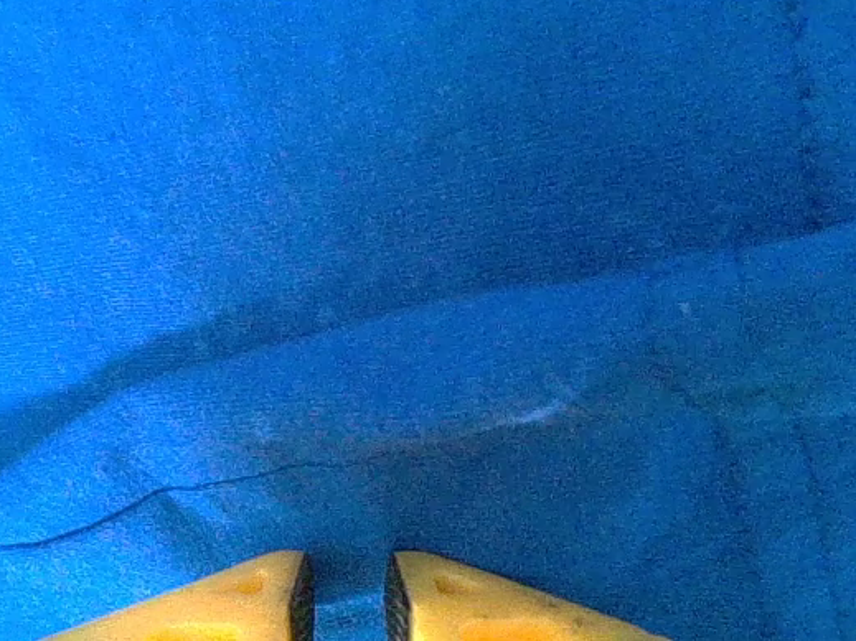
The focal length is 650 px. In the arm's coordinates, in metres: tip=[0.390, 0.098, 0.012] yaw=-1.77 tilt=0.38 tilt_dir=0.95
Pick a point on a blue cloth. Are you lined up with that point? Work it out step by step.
Blue cloth: at (317, 183)
Spot straight below the gripper: (352, 583)
Gap right in the image ≈ -0.004 m
Gap up in the image ≈ 0.056 m
Image right, in the arm's axes = (cos(yaw), sin(yaw)) = (cos(-1.77), sin(-1.77)) = (-0.198, -0.980)
Image up, in the arm's axes = (-sin(yaw), cos(yaw)) = (0.980, -0.198)
Move = gap right · image right + gap up · image up = -0.004 · (-0.198, -0.980) + 0.056 · (0.980, -0.198) = (0.056, -0.007) m
Goal = tip + move = (0.390, 0.098) + (0.056, -0.007) = (0.446, 0.091) m
Distance to move = √(0.056² + (-0.007)²) = 0.056 m
Lined up (within 0.02 m)? 0.056 ≥ 0.02, so no
